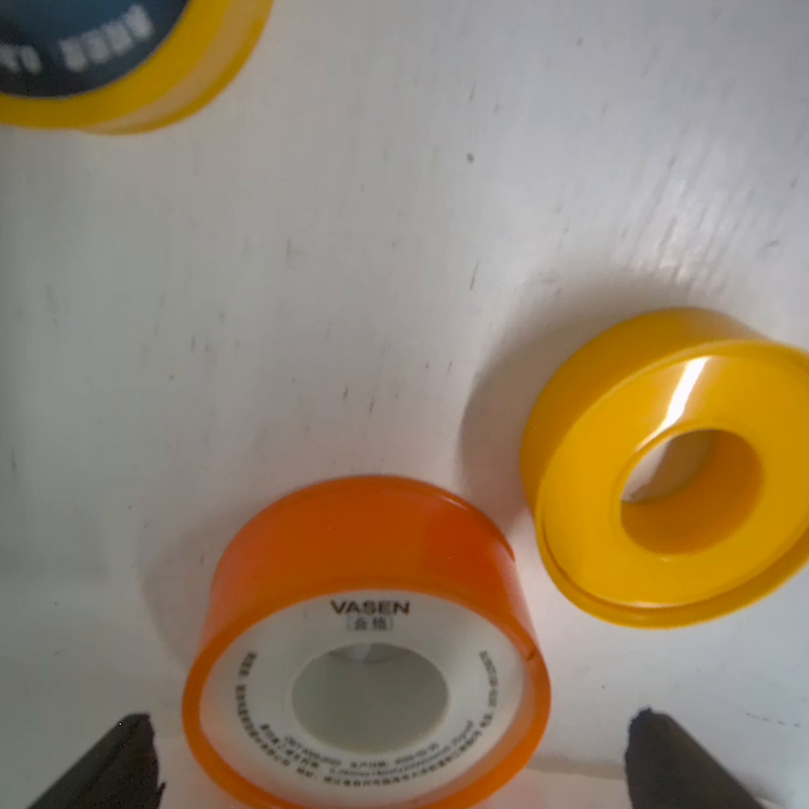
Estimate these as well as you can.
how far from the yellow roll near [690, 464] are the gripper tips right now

approx 7 cm

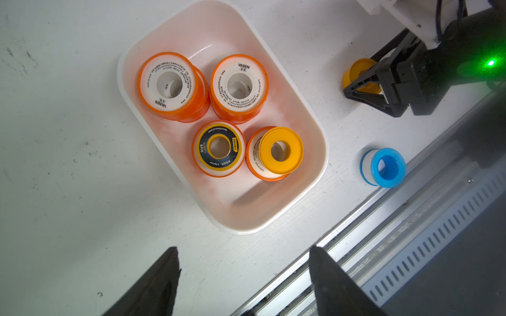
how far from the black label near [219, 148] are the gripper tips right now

approx 15 cm

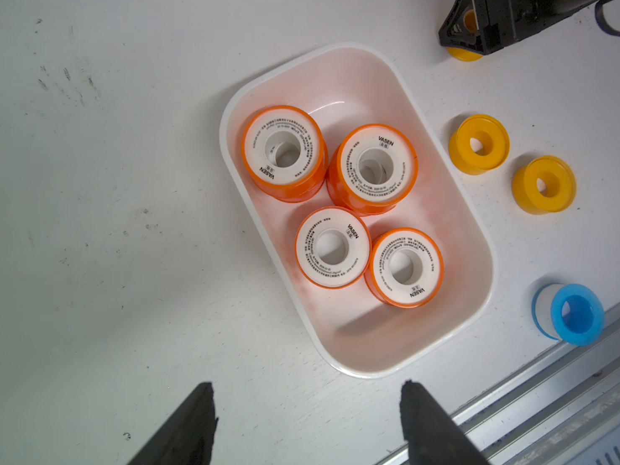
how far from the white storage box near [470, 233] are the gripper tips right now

approx 20 cm

